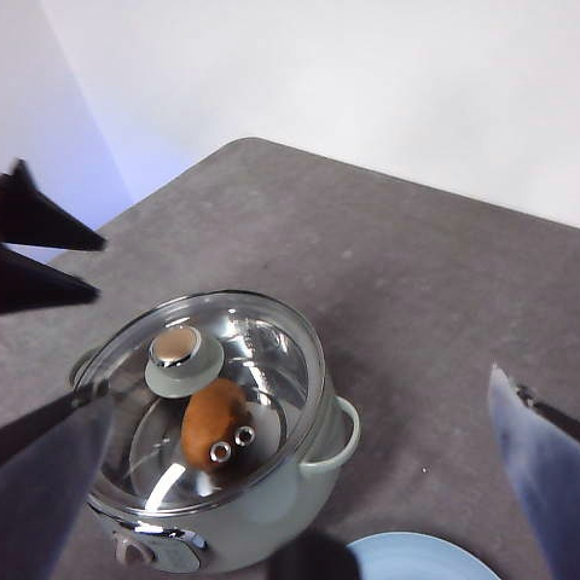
Input: How far must I translate sideways so my jaws align with the potato (inches)? Format: JSON Count right as positive.
Output: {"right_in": -3.3}
Input: From the tips of the fingers, how far forward along the approach axis is the potato (inches)? Format: JSON
Output: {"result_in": 12.1}
Input: Does pointing the jaws straight at the potato require an upward or a downward shift in the gripper camera image? Format: JSON
Output: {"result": "down"}
